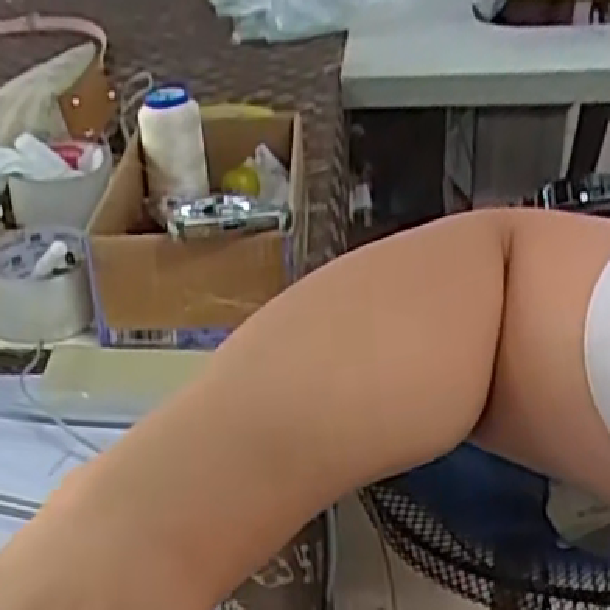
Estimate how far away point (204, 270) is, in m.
0.68
